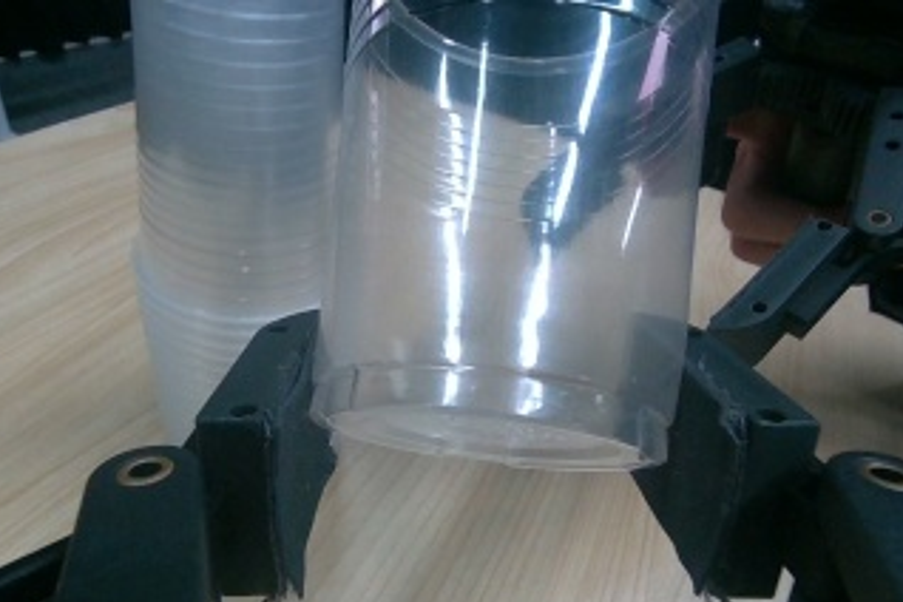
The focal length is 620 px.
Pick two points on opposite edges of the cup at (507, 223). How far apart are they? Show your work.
True span ≈ 5.0 cm
Edge pixels: (336, 208), (692, 240)
Span in pixels = √((692 - 336)² + (240 - 208)²) = 357 px
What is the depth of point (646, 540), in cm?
24.8
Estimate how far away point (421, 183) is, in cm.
7.9
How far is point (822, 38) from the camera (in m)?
0.172
